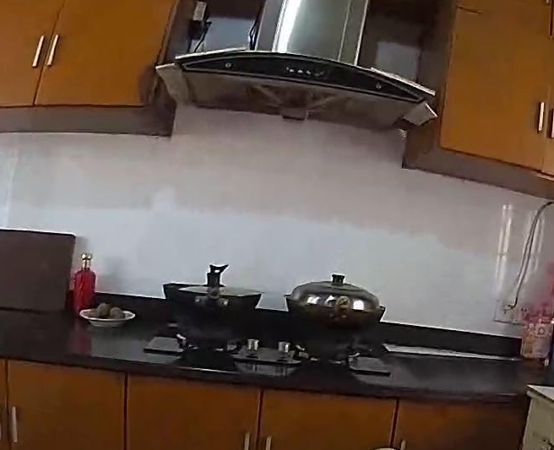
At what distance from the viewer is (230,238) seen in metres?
1.92

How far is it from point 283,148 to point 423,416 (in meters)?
1.09

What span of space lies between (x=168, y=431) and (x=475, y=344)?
1237 mm

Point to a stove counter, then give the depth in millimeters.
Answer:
(263, 355), 1489 millimeters

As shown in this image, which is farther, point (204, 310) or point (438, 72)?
point (438, 72)

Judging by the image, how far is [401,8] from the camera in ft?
6.18

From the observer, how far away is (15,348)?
1.34 meters

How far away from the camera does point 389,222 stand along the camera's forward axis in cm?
194.5

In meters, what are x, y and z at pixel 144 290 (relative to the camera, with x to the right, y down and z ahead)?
(-0.495, 0.224, 1.895)

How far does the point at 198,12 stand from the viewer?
1869 mm

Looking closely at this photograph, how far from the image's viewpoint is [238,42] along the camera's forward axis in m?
1.97

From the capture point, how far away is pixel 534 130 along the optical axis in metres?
1.59

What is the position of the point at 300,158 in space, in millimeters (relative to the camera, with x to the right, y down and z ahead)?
(81, -251, 1952)

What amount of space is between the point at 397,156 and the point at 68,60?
1244 millimetres

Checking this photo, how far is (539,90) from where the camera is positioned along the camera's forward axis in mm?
1604

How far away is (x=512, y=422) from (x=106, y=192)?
1626mm

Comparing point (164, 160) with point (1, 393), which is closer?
point (1, 393)

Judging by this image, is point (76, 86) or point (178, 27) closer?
point (76, 86)
